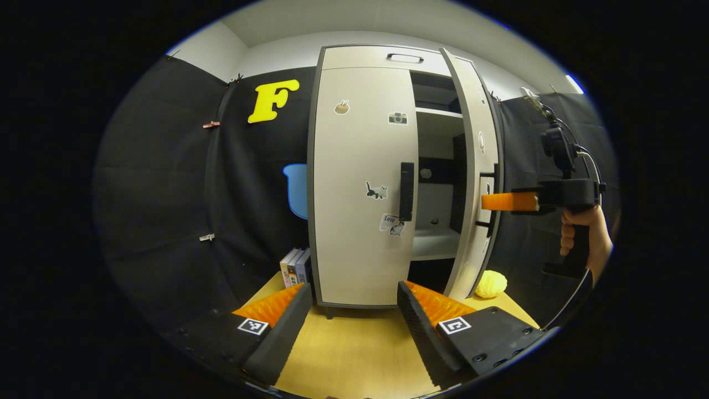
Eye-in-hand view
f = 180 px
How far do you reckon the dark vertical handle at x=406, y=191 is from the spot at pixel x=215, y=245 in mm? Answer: 1074 mm
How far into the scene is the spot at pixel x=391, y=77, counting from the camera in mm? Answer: 370 mm
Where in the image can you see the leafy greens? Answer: not in frame
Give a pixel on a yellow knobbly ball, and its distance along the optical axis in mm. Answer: x=490, y=284, 475 mm
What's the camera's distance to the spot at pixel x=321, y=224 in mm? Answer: 451 mm
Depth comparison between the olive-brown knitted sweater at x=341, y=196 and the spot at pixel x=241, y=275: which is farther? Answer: can't see any olive-brown knitted sweater
